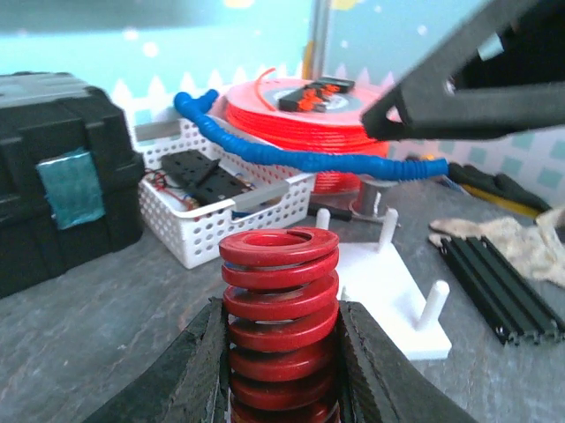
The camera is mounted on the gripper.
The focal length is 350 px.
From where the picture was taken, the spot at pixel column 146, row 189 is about 40.2 centimetres away.
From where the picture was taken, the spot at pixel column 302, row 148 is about 53.4 centimetres away.
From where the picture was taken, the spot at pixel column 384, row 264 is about 41.1 centimetres away.
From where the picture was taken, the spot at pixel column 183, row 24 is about 58.2 centimetres away.
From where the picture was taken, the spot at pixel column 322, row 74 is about 84.2 centimetres away.
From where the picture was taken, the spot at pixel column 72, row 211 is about 34.6 centimetres away.
